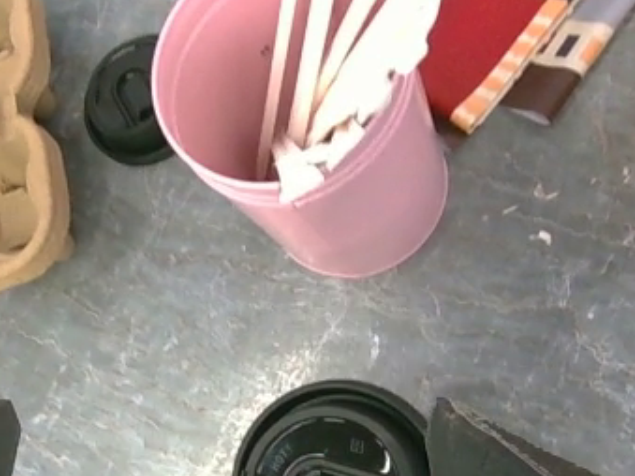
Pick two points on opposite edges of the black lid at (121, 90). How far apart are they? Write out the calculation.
Actual size ≈ 7.9 cm
Opposite edges: (116, 47), (132, 164)
Size in the image = √((132 − 116)² + (164 − 47)²) = 118 px
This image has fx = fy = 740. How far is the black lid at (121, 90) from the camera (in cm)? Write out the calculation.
Distance from the camera = focal length × actual size / size in the image = 740 × 7.9 / 118 = 49.5 cm
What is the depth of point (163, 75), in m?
0.306
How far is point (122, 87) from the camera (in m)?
0.475
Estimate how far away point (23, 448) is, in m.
0.475
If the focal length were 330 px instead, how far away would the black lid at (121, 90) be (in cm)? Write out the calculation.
Distance from the camera = focal length × actual size / size in the image = 330 × 7.9 / 118 = 22.1 cm
